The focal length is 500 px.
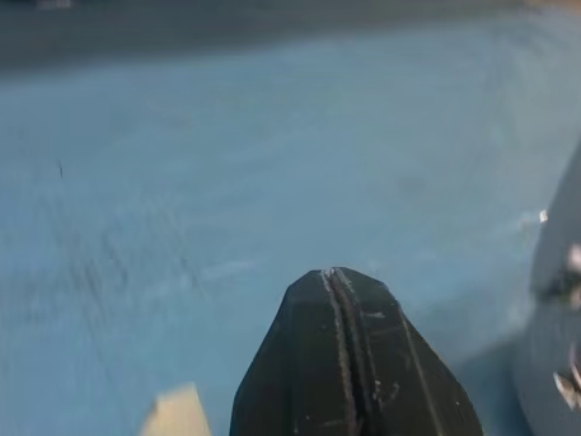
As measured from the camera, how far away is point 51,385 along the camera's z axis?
15.9 cm

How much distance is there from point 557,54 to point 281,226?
37.6cm

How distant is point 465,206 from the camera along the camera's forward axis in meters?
0.26

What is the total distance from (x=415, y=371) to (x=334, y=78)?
33.8 cm

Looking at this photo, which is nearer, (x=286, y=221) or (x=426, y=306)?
(x=426, y=306)

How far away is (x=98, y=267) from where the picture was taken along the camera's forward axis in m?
0.20

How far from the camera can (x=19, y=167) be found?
0.26 meters

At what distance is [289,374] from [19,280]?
17.3 centimetres

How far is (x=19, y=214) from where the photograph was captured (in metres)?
0.23

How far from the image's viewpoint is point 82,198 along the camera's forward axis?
242mm

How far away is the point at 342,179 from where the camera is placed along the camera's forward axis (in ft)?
0.89

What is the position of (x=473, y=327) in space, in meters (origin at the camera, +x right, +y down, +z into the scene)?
(0.071, 0.042, 0.194)

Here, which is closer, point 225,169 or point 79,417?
point 79,417

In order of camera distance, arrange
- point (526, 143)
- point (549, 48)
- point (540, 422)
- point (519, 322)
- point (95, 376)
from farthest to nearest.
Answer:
point (549, 48) > point (526, 143) > point (519, 322) > point (95, 376) > point (540, 422)

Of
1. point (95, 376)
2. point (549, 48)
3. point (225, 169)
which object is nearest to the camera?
point (95, 376)

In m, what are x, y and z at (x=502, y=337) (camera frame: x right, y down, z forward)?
(0.081, 0.046, 0.192)

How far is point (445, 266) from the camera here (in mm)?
221

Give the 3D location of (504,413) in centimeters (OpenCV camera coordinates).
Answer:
(7.1, 6.6, 16.6)

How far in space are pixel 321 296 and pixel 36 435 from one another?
115 millimetres

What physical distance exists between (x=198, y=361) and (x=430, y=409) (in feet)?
0.40

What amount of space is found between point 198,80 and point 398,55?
0.18 m

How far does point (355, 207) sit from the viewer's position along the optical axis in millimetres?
251

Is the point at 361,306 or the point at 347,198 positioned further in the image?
the point at 347,198
